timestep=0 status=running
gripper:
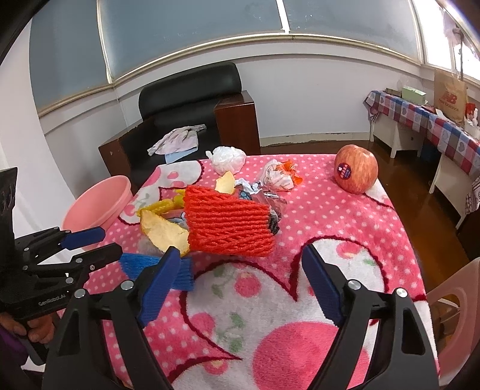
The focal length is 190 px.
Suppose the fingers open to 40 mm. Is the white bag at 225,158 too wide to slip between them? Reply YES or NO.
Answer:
YES
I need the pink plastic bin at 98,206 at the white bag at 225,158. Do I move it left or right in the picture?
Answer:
Right
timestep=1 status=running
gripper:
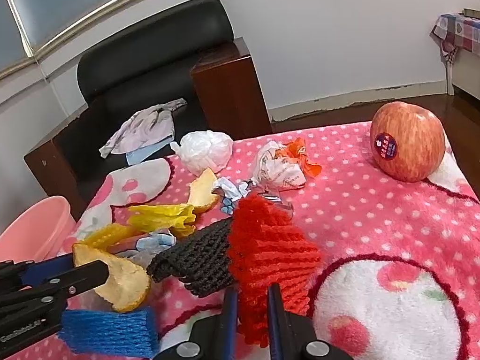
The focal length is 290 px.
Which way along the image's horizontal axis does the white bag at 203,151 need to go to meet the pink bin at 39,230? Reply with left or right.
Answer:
Left
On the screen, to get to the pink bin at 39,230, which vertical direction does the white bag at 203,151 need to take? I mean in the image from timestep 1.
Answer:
Down
